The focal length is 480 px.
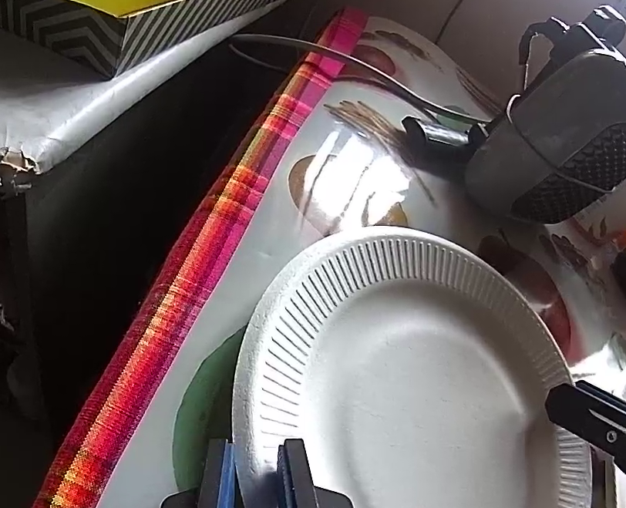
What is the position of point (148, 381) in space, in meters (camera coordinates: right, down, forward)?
(-0.050, 0.038, 0.134)

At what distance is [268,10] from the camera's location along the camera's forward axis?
1.264 feet

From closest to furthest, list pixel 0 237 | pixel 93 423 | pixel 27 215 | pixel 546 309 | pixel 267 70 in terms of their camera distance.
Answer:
pixel 93 423 < pixel 27 215 < pixel 546 309 < pixel 0 237 < pixel 267 70

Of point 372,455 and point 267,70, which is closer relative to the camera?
point 372,455

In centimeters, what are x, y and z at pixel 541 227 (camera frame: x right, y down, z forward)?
(17.2, -2.5, 32.7)

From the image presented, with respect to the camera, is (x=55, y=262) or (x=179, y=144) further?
(x=179, y=144)

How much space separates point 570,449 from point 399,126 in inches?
8.34

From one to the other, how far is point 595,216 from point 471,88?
0.17 meters

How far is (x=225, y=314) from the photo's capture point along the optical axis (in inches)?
6.26

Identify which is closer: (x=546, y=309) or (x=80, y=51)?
(x=80, y=51)

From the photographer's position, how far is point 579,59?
20.5 cm

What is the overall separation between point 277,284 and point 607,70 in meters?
0.20

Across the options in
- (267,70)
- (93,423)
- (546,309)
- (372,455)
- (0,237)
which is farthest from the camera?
(267,70)

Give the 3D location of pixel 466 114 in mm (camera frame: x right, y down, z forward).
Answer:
(120, -111, 346)

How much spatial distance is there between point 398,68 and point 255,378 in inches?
12.22

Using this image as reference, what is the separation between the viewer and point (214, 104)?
1.414 feet

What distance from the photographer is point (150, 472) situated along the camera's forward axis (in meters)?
0.12

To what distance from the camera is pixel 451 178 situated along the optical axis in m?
0.29

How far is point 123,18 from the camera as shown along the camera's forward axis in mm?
194

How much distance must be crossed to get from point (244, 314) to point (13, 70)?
17.7cm

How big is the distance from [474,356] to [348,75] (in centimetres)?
21.1

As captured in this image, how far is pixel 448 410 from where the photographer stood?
0.573 ft

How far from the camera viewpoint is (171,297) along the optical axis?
156 millimetres
